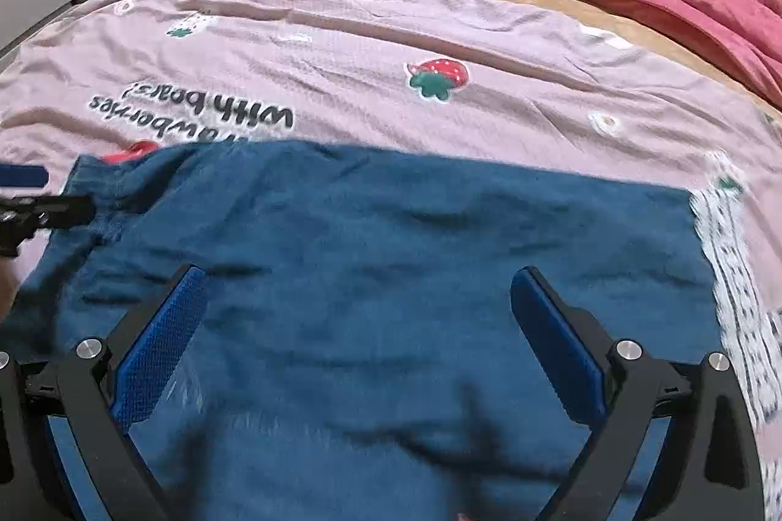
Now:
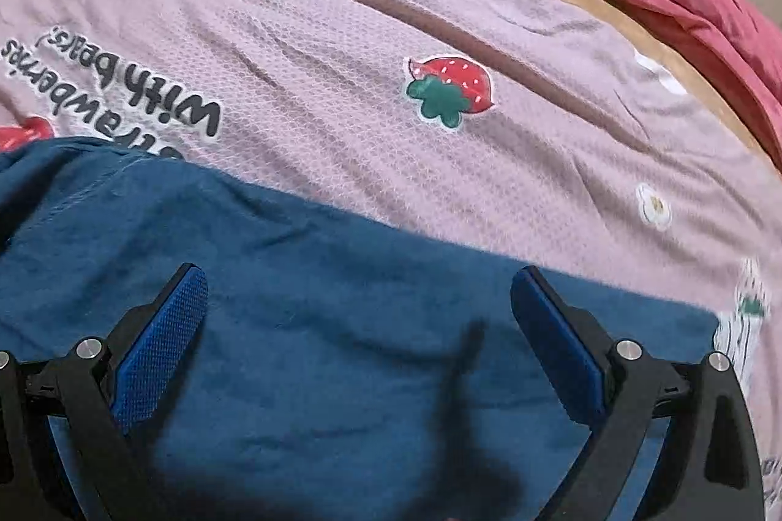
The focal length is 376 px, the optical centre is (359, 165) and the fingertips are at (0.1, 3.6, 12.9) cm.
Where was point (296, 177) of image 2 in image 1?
[350, 140]
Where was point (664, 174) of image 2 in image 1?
[614, 102]
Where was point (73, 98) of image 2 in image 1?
[172, 124]
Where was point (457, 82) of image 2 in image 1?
[442, 72]
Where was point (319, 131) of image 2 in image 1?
[358, 113]
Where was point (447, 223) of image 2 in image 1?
[453, 151]
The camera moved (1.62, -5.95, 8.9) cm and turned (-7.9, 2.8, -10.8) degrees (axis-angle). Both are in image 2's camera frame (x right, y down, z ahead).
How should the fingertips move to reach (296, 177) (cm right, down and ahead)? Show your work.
Same point in image 1: (350, 140)
Lens distortion: small
With the camera's turn undone = (350, 140) rotated by (7.9, -2.8, 10.8) degrees = (341, 84)
Disparity in y = 84 - 177 = -93 px
Pixels from centre = 84 - 165 = -81 px
Depth = (focal length × move down - pixels from centre × move ahead) / disparity = (376 × (-5.95) - (-81) × 8.9) / (-93) = (-2237.2 - (-720.9)) / (-93) = -1516.3 / (-93) = 16.3 cm
Right of the camera = (x - centre x) × depth / focal length = (296 - 359) × 16.3 / 376 = -2.7 cm
Down from the camera = (y - centre y) × depth / focal length = (177 - 165) × 16.3 / 376 = 0.5 cm
Offset = (right, down, depth) - fingertips = (-2.7, 0.5, 16.3) - (0.1, 3.6, 12.9) = (-2.8, -3.1, 3.4) cm
Is that point where the fingertips would close? no
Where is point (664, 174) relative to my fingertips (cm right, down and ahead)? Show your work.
Same point in image 1: (614, 102)
Lens distortion: too large to triangulate
Depth by eye ≈ 20.0 cm
Right of the camera ≈ 21.4 cm
Down from the camera ≈ 0.6 cm
Offset = (right, down, depth) - fingertips = (21.4, 0.6, 20.0) - (0.1, 3.6, 12.9) = (21.3, -3.0, 7.1) cm
Is that point where the fingertips would close? no
